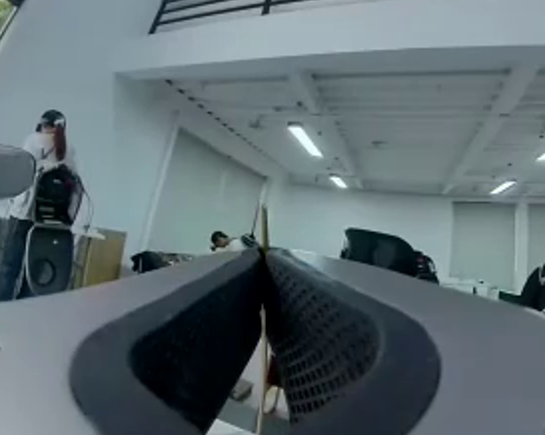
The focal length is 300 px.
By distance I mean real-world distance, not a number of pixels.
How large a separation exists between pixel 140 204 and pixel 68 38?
6.505 feet

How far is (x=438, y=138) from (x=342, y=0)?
2260mm

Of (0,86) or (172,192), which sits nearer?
(0,86)

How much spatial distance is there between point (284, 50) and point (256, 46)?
0.827 feet

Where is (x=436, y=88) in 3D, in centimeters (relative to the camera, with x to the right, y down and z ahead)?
(153.8, -108.8, 238.7)

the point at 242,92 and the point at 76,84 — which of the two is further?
the point at 242,92

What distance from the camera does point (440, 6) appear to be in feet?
4.865

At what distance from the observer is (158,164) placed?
3.577m

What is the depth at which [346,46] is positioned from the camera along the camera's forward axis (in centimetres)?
174.5

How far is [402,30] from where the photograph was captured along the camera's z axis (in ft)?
5.234

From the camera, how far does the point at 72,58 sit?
7.206 feet

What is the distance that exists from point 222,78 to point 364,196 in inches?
164.21

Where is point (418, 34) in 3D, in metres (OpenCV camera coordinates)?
(0.964, -1.100, 1.555)

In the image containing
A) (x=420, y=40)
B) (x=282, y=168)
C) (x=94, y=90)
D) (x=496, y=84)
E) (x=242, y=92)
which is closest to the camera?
(x=420, y=40)

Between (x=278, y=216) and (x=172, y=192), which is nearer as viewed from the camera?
(x=172, y=192)

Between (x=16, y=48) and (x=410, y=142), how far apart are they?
4469 millimetres

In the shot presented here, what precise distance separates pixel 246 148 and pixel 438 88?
3.611 metres

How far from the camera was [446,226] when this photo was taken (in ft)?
18.404

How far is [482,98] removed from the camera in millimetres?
2393

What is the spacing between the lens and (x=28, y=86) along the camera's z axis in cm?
194.3

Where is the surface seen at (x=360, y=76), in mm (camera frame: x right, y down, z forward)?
(813, -1223, 2431)

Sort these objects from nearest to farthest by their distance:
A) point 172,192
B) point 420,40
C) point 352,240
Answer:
point 352,240 → point 420,40 → point 172,192

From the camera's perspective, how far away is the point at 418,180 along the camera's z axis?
5.515m
